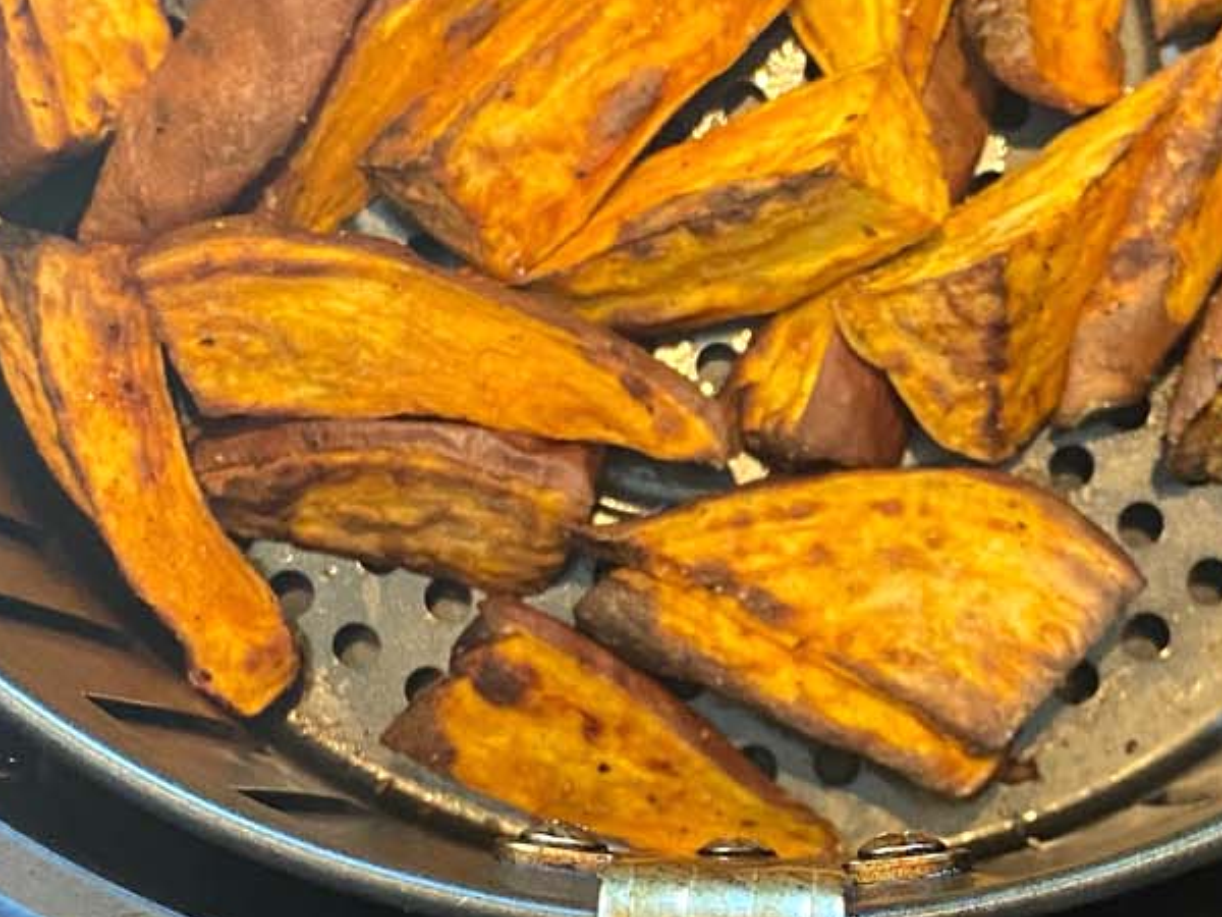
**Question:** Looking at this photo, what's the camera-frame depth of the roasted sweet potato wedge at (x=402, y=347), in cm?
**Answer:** 34.5 centimetres

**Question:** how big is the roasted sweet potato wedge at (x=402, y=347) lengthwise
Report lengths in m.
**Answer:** 0.070 metres

